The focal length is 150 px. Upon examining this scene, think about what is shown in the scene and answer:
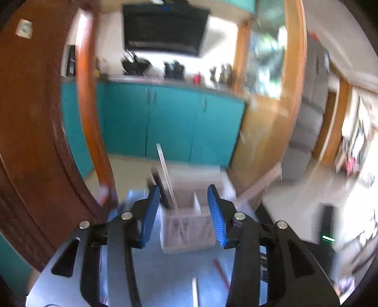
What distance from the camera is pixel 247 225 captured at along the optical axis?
68mm

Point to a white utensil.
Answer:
(166, 175)

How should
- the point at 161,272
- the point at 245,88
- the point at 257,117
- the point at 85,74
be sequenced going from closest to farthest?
the point at 85,74, the point at 161,272, the point at 257,117, the point at 245,88

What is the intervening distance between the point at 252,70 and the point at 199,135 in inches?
32.89

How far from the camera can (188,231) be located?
0.249 m

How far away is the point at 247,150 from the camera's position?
1.168m

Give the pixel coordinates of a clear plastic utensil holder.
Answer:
(189,230)

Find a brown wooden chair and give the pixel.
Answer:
(41,141)

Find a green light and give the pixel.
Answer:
(328, 238)

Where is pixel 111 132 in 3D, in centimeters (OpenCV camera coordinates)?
(-69.7, -18.8, 118.0)

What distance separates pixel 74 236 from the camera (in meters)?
0.053

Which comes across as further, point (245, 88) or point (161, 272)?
point (245, 88)

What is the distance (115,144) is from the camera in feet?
4.046

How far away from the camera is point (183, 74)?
1267 mm

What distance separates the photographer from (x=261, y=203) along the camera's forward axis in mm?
1116

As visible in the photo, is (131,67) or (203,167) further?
(203,167)

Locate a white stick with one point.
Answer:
(195,293)

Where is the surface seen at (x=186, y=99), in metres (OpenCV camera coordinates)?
(-0.016, -0.447, 1.136)

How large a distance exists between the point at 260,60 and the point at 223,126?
0.734 metres

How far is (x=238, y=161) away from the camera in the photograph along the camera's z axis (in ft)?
4.301

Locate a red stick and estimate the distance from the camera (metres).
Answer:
(221, 272), 0.237 metres

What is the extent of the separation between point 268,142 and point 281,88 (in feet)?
1.279

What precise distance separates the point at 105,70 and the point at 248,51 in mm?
1631
